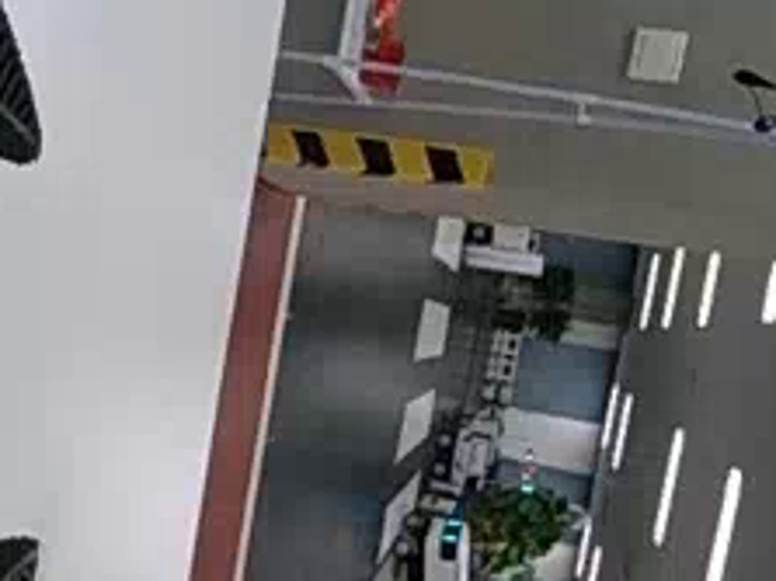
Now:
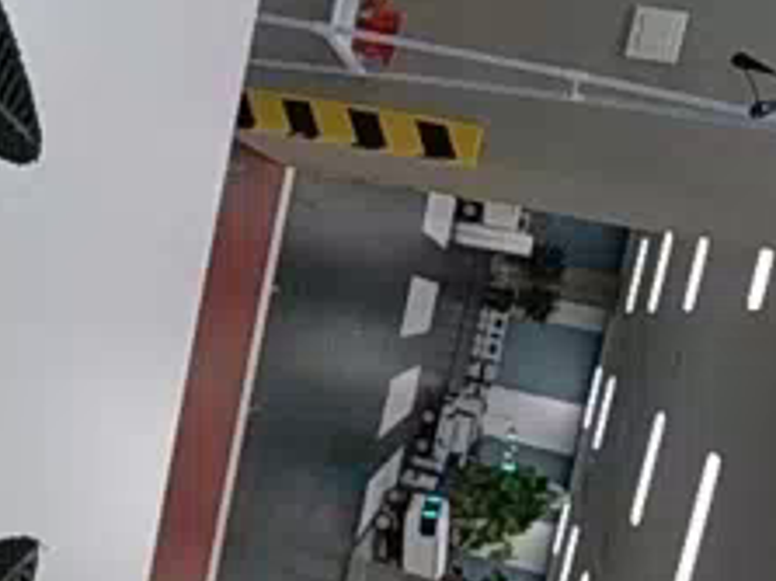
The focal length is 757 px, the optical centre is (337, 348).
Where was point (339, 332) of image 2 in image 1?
[353, 358]
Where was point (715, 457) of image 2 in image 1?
[736, 472]
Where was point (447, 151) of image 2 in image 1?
[455, 176]
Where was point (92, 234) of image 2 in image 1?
[135, 265]
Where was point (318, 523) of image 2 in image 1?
[338, 550]
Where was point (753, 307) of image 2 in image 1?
[767, 320]
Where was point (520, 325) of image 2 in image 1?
[533, 345]
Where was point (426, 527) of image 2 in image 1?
[446, 551]
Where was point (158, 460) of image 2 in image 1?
[195, 481]
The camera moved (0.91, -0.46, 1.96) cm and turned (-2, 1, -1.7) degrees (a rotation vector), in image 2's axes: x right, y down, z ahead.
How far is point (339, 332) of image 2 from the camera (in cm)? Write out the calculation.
Same point in image 1: (353, 358)
Lens distortion: small
With the camera's turn undone = (353, 358) rotated by (2, -1, 1.7) degrees = (340, 332)
Shift in x = 340 − 339 = 1 px, too small to triangulate
Depth ≈ 451.9 cm
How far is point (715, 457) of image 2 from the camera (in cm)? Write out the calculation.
Same point in image 1: (736, 472)
Lens distortion: small
With the camera's turn undone = (736, 472) rotated by (2, -1, 1.7) degrees = (714, 455)
Shift in y = 455 − 457 = -2 px, too small to triangulate
Depth ≈ 588.4 cm
